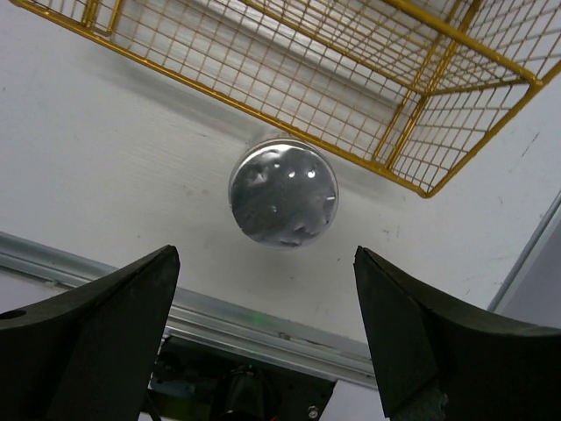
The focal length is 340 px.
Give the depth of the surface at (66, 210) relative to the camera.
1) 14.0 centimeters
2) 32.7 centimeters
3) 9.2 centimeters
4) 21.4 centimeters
2)
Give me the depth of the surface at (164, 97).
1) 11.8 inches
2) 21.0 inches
1)
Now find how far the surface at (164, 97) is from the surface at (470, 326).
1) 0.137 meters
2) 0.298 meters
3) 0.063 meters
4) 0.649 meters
2)
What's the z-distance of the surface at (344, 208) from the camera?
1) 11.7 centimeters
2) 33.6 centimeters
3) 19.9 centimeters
2)
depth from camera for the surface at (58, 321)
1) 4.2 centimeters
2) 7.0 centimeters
2)
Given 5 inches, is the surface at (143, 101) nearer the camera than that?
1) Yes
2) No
2)
